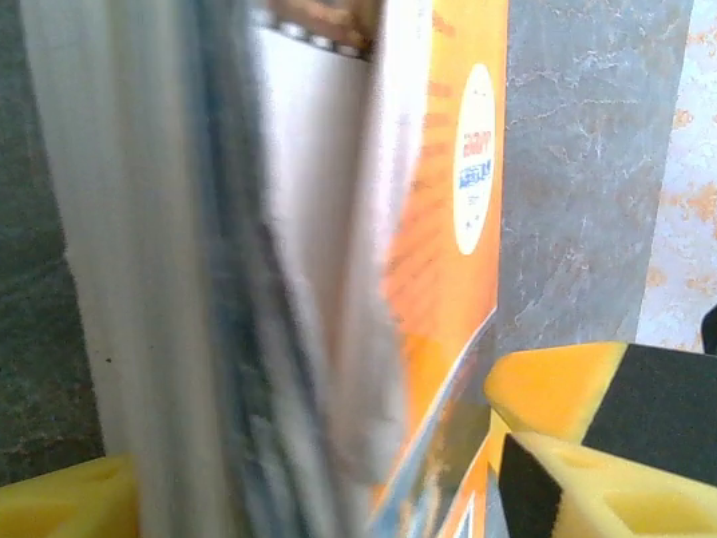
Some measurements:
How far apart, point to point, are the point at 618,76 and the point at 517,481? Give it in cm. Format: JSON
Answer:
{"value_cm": 27.3}
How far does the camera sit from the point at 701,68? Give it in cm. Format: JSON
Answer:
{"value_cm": 46.9}
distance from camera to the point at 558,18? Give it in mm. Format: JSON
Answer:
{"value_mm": 220}
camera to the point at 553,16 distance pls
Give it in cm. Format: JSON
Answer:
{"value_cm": 21.6}
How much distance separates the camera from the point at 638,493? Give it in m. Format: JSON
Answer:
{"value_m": 0.072}
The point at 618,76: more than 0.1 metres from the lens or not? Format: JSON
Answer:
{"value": true}
